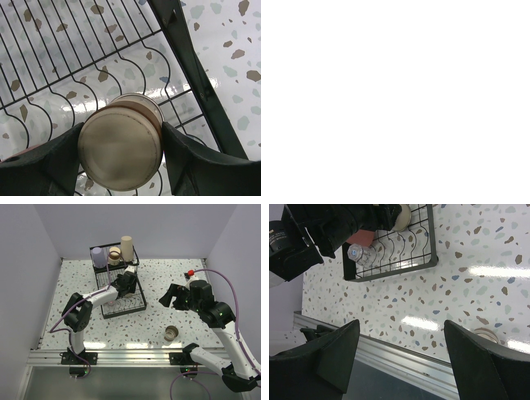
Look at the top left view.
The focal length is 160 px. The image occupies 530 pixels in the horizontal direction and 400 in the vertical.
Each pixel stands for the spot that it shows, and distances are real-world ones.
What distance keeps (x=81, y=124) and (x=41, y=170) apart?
0.067 m

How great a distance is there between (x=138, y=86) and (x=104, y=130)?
0.405 ft

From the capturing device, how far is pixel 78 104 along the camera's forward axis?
238 millimetres

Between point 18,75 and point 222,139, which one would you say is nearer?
point 222,139

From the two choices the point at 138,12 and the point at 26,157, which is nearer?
the point at 26,157

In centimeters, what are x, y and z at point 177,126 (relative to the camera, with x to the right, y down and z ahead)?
(6.4, 3.9, 22.7)

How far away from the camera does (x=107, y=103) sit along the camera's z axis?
0.236 m

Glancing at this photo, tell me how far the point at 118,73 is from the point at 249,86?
18.9cm

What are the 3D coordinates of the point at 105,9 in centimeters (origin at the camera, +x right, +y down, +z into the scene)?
(-4.3, -13.9, 24.3)

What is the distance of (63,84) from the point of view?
241 mm

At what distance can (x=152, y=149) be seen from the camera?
0.385 feet

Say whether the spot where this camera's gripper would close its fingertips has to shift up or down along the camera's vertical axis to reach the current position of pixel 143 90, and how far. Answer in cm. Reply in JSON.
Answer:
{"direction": "up", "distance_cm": 3.7}

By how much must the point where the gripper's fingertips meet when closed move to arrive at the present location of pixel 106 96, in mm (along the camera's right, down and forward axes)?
(-30, -28, 88)

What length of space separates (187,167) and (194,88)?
131 mm

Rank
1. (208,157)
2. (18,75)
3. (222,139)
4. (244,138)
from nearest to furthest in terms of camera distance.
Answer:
(208,157)
(222,139)
(244,138)
(18,75)

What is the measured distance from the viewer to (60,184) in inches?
3.69

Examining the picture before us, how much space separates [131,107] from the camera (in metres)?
0.132

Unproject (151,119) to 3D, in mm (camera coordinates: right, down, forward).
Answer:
(15, 16, 131)

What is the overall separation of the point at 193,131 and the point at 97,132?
0.155 meters

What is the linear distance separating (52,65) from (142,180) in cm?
21.4

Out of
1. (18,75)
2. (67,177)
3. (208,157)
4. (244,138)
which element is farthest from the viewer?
(18,75)

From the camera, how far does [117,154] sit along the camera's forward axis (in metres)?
0.120

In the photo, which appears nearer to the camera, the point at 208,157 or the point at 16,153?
the point at 208,157

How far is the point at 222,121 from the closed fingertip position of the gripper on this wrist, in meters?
0.108

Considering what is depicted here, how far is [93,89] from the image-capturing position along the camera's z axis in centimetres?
23.8

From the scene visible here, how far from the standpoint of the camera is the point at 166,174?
0.739ft

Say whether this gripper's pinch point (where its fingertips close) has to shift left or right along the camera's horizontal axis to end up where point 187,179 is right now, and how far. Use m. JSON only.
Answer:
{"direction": "right", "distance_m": 0.037}
